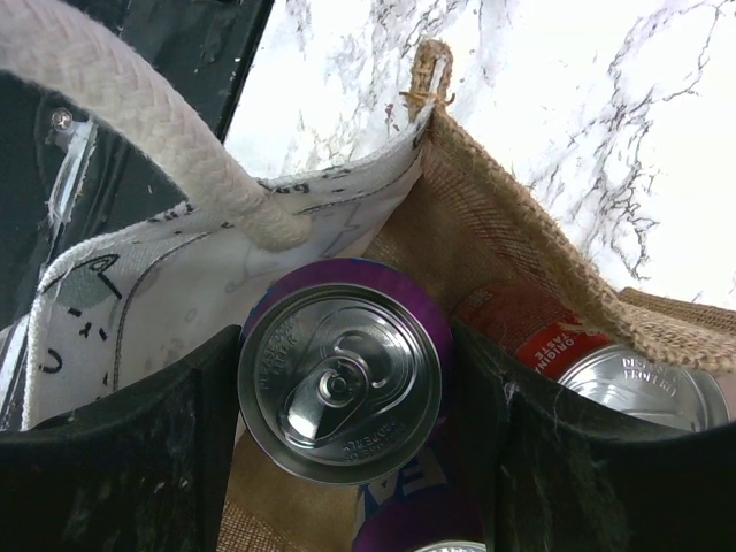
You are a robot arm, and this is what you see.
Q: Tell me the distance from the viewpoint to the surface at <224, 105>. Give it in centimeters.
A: about 23.1 centimetres
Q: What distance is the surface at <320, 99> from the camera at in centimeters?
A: about 22.9 centimetres
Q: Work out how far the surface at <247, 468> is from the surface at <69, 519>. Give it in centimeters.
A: about 20.0 centimetres
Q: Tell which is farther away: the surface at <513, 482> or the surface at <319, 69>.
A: the surface at <319, 69>
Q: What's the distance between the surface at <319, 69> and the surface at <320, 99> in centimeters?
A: about 1.5 centimetres
